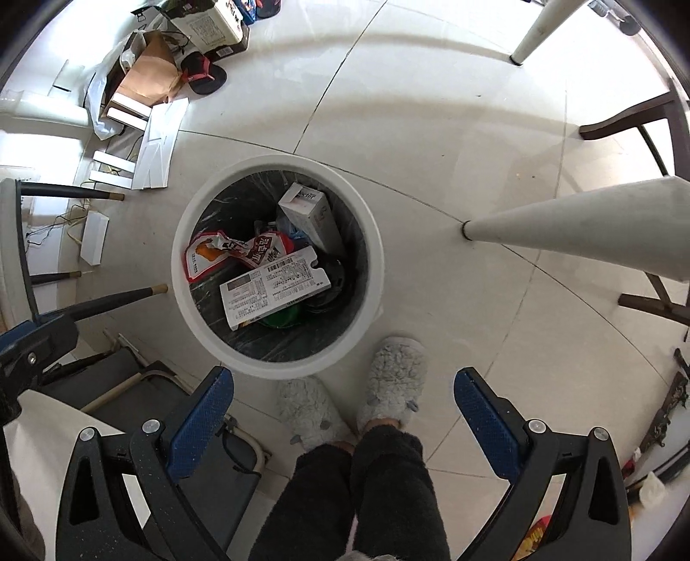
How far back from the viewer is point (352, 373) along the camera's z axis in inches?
22.39

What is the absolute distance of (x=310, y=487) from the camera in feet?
1.142

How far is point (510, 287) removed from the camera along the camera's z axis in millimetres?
510

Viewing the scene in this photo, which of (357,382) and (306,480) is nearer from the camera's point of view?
(306,480)

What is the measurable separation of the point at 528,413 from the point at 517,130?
0.745m

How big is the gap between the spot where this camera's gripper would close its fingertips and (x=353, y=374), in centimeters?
46.3

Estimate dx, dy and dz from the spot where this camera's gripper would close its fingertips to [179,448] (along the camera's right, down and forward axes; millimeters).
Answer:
(-51, 11, -70)

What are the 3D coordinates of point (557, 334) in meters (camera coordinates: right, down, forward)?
(0.555, 0.106, 0.515)

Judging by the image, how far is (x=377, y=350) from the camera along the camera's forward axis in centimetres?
55.5

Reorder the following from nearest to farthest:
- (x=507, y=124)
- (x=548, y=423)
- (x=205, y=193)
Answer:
(x=205, y=193), (x=507, y=124), (x=548, y=423)

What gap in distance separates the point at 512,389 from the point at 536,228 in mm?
479

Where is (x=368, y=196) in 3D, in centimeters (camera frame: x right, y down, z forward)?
(5.0, -19.5, 50.6)

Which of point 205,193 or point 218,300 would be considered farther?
point 218,300

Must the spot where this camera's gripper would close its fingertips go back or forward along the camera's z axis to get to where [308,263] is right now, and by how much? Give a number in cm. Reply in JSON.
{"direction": "forward", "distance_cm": 21.7}

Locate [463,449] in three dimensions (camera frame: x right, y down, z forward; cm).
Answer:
(33.4, 43.1, 58.7)

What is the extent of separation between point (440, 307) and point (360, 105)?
47.4 cm

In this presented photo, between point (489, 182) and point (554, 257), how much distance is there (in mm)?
247

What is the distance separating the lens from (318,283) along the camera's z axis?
335 mm

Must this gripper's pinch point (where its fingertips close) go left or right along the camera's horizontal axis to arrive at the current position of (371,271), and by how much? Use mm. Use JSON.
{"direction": "right", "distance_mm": 27}

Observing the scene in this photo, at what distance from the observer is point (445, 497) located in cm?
62.3

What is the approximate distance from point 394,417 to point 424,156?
1.742 feet

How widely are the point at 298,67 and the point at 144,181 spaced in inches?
19.48

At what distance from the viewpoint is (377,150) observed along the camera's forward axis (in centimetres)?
48.8

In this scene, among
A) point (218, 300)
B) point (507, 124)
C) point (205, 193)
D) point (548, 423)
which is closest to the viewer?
point (205, 193)

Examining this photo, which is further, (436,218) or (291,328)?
(436,218)

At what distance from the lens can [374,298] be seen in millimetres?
263

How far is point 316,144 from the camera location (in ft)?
1.626
